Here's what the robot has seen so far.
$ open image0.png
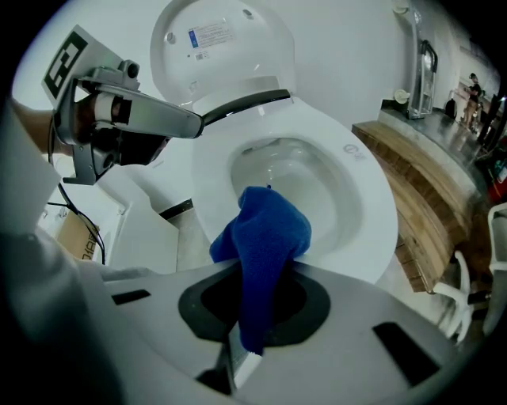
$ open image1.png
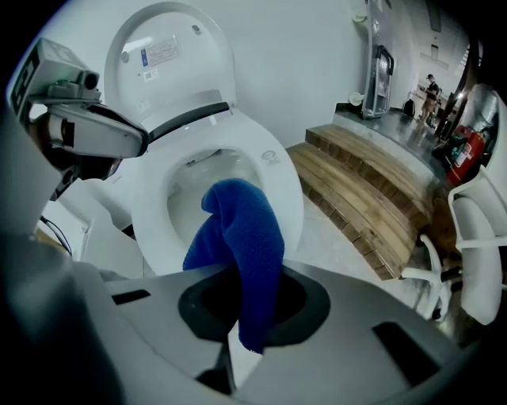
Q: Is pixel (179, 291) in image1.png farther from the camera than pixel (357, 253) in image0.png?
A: no
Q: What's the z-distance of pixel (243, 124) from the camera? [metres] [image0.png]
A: 0.314 m
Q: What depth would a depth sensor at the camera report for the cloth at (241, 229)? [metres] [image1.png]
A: 0.092 m
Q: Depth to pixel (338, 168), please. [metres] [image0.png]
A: 0.196 m
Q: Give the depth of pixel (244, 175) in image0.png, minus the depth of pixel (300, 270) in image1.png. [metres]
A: 0.364 m
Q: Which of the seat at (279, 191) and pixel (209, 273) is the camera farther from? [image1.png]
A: the seat at (279, 191)
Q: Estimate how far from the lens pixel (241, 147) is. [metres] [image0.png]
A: 0.304 m
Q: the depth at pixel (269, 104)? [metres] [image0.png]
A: 0.299 m
